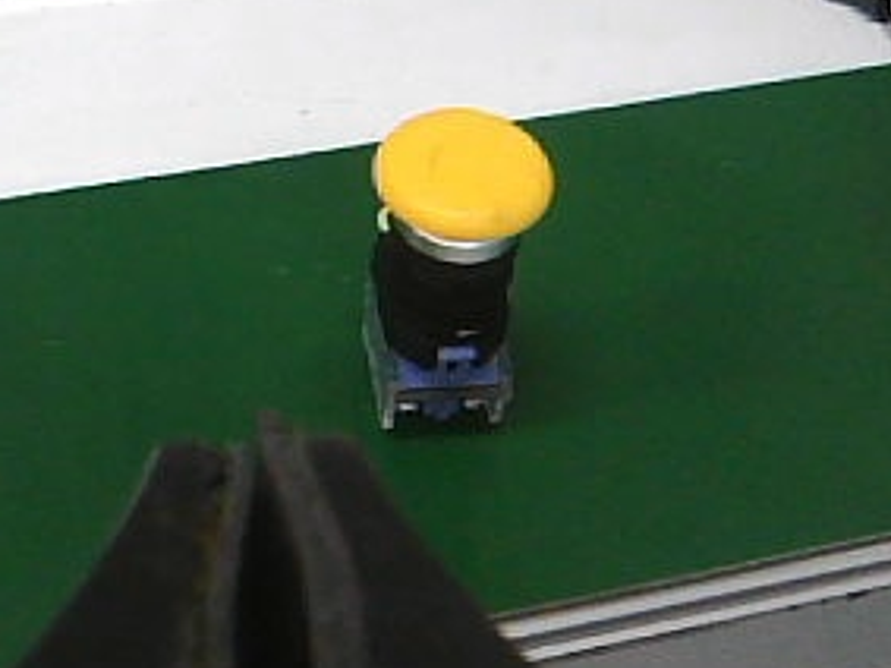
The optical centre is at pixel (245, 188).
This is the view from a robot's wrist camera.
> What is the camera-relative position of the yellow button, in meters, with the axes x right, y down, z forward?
(0.045, -0.003, 0.316)
